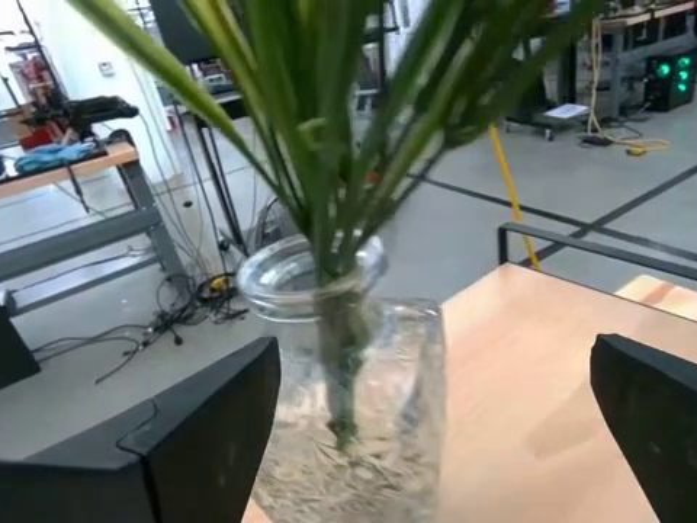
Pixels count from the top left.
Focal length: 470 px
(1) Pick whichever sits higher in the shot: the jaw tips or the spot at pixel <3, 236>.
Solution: the spot at pixel <3, 236>
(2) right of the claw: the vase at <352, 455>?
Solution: no
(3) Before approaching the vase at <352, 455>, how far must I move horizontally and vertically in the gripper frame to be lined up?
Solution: left by 0.8 inches, down by 2.0 inches
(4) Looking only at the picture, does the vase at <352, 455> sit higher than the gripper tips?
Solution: no
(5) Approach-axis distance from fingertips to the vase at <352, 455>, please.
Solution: 0.8 inches
